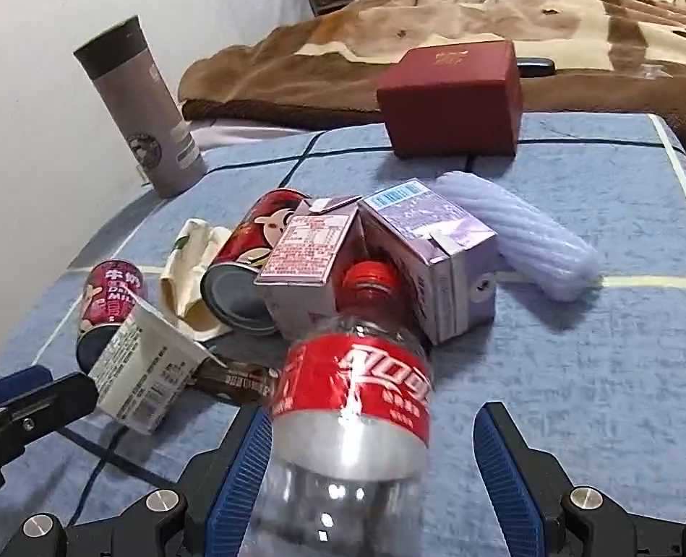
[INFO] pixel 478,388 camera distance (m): 0.188
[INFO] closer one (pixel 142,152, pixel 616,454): pixel 616,454
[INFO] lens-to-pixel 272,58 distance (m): 0.829
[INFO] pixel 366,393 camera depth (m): 0.140
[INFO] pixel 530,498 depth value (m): 0.073
